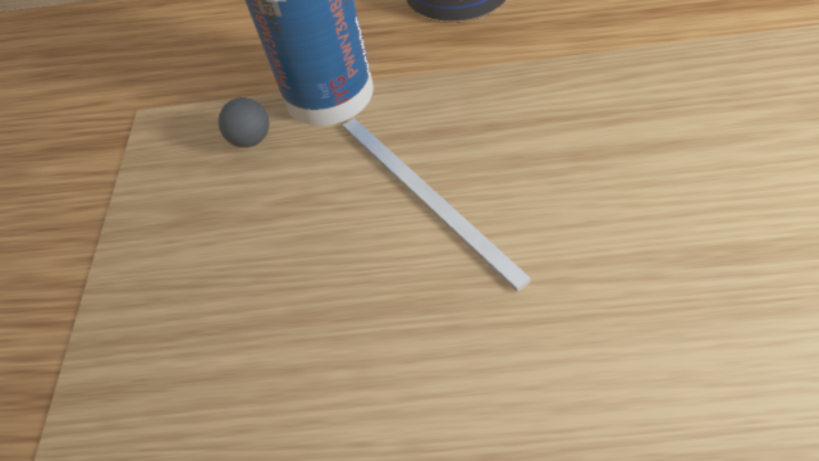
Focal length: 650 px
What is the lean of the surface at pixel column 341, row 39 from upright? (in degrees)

~0 degrees

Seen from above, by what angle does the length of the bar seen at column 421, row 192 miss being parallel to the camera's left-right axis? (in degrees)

~52 degrees

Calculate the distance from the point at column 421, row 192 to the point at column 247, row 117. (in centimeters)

~12.5 centimeters

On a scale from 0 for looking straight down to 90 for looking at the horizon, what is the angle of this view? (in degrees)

~36 degrees

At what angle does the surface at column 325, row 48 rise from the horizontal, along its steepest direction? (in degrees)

~90 degrees

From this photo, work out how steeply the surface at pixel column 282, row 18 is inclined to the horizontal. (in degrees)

~90 degrees

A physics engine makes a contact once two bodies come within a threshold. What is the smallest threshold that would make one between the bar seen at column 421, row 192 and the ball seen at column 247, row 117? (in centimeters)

~4.9 centimeters

